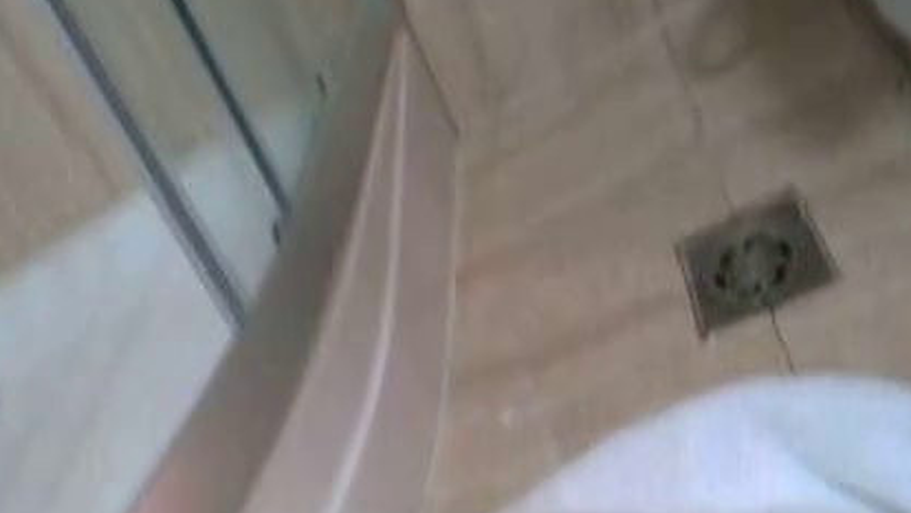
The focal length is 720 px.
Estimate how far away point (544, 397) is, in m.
0.611
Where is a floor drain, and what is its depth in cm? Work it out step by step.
Pixel: (758, 260)
Endpoints: (731, 217), (770, 306)
Size in the image = √((770 - 731)² + (306 - 217)²) = 97 px
Actual size ≈ 8.4 cm
Distance = focal length · actual size / size in the image = 720 · 8.4 / 97 = 62.4 cm
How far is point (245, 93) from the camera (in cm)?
55.1
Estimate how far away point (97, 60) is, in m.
0.470
